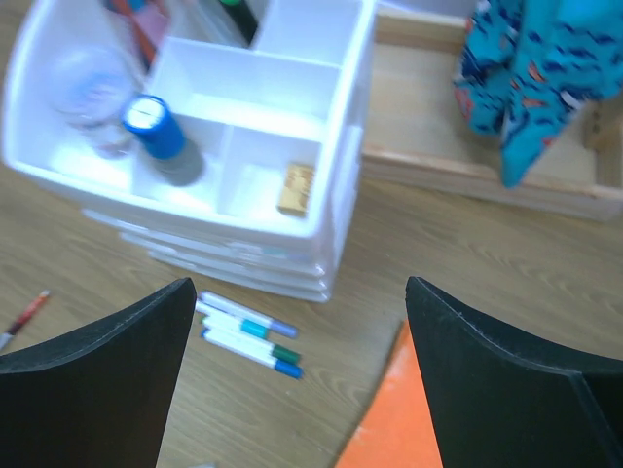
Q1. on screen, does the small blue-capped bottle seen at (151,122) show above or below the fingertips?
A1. Above.

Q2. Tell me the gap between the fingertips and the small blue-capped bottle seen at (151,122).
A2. 14.6 centimetres.

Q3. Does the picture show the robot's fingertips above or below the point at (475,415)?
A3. Above.

